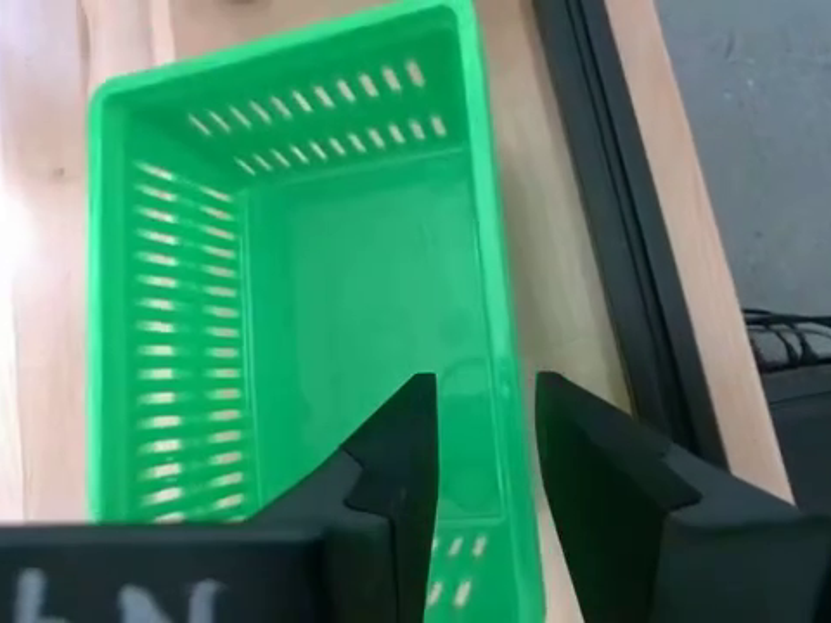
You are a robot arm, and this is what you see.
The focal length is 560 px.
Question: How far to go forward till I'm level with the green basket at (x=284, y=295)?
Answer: around 8.4 cm

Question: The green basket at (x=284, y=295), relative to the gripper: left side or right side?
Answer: left

